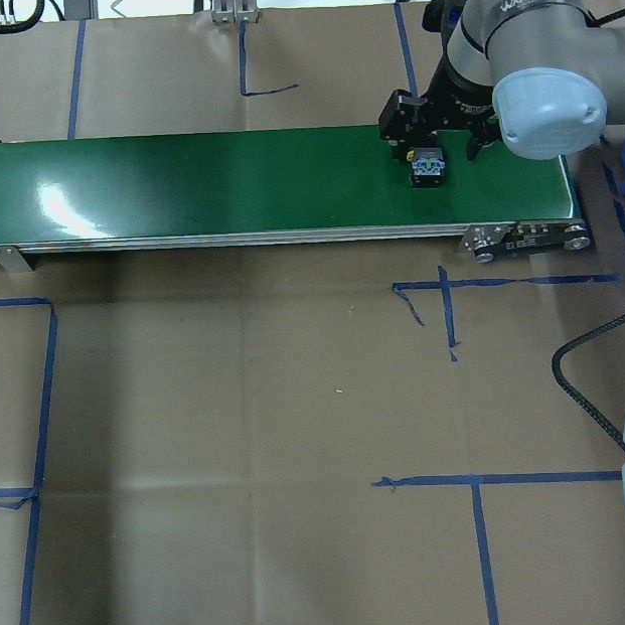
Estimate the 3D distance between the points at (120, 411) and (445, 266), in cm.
44.0
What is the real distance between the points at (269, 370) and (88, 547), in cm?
28.3
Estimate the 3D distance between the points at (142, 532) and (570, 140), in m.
0.57
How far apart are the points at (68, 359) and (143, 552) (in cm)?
24.7
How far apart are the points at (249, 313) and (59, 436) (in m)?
0.27
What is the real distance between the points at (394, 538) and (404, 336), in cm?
23.7
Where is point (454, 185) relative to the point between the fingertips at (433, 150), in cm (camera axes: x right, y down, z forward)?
2.9, 4.1, 1.1
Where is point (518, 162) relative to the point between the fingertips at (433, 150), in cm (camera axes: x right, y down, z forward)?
11.0, 1.1, 1.7
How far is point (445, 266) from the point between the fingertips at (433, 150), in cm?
14.5
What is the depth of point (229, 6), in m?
1.04
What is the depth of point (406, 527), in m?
0.76
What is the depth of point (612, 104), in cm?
53.6
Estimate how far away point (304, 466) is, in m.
0.79
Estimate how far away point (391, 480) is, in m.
0.78
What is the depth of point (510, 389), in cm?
82.1
